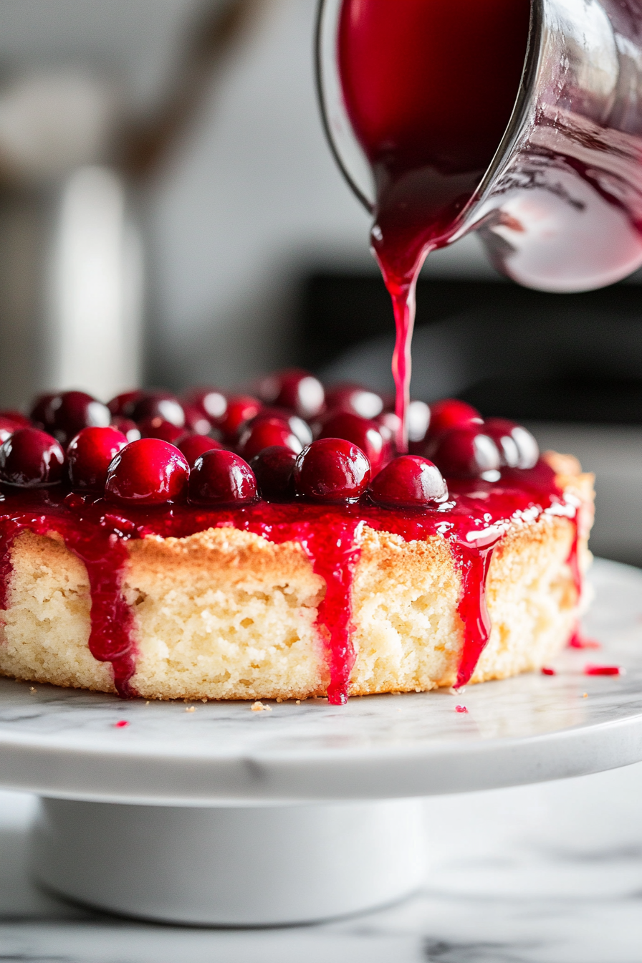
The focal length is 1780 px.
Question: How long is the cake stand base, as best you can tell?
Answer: Looks like 0.086 meters.

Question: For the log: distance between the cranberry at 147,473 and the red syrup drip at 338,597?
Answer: I get 0.051 meters.

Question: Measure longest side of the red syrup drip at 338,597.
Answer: It measures roughly 0.041 meters.

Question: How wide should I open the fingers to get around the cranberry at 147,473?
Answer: I'd estimate 0.015 meters.

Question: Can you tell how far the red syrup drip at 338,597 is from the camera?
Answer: Estimated at 0.391 meters.

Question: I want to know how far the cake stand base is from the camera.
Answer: Around 0.392 meters.

